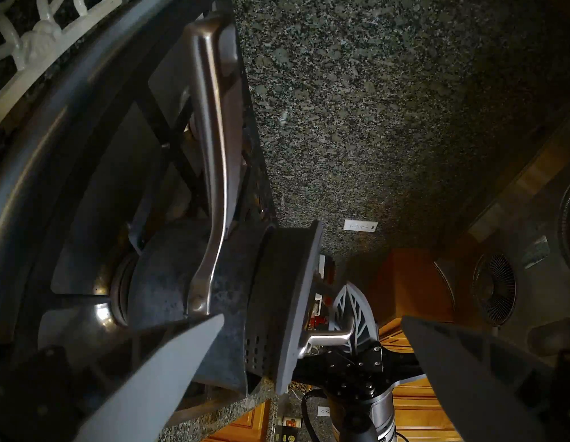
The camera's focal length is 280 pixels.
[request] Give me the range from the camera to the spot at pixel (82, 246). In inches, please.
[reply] approx. 7.4 in
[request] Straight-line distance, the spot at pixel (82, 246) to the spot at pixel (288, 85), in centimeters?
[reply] approx. 45.9 cm
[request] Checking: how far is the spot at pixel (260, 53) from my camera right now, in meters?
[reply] approx. 0.475 m
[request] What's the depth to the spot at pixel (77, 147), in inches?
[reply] approx. 6.2 in
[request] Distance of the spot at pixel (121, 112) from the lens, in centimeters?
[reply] approx. 18.7 cm
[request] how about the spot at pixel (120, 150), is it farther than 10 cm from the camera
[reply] yes
